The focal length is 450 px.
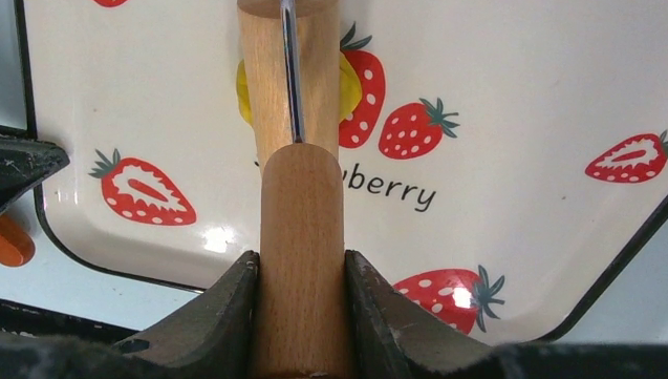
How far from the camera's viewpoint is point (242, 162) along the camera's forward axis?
0.834ft

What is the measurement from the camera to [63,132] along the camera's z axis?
0.792ft

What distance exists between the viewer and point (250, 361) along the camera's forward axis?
0.11 m

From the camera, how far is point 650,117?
24.3 cm

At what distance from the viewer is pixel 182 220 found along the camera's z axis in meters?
0.28

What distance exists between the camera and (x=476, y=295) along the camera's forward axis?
31.3 cm

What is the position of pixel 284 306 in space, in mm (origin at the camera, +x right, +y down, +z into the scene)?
(-13, 30, 115)

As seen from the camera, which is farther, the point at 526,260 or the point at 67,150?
the point at 526,260

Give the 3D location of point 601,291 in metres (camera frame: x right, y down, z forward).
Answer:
(0.177, 0.068, 0.308)

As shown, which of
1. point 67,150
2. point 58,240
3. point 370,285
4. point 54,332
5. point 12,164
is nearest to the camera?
point 370,285

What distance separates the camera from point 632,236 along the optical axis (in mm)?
284

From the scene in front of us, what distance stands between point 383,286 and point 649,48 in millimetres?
198

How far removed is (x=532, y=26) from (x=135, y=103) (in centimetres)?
19.9

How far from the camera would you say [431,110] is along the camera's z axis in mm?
240

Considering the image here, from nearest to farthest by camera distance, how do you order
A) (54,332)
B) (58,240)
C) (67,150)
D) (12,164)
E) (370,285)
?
(370,285), (12,164), (67,150), (58,240), (54,332)

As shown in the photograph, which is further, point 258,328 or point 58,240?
point 58,240

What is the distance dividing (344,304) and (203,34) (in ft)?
0.51

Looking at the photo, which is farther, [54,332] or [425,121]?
[54,332]

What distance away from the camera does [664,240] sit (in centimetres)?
28.7

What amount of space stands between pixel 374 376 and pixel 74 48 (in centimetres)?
21.5

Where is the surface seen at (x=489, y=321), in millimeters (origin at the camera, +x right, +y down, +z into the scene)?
(111, 95, 326)

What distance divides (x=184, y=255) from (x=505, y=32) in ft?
0.74

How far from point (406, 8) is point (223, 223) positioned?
159 mm
